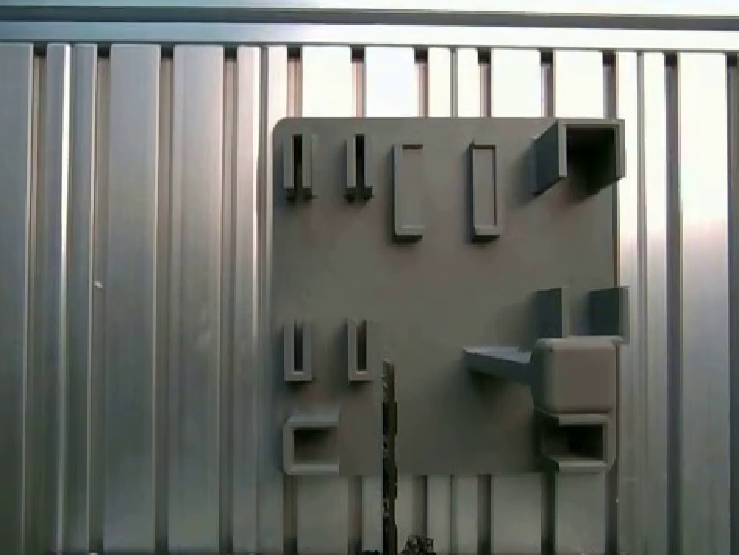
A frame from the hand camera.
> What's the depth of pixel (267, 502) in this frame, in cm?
~36.6 cm.
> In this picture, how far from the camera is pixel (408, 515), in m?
~0.373 m.
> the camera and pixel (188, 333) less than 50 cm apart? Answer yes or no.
Yes.
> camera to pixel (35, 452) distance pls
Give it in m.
~0.361 m.
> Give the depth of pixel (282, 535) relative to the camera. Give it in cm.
~36.4 cm.
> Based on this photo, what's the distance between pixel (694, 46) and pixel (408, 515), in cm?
~34.5 cm.
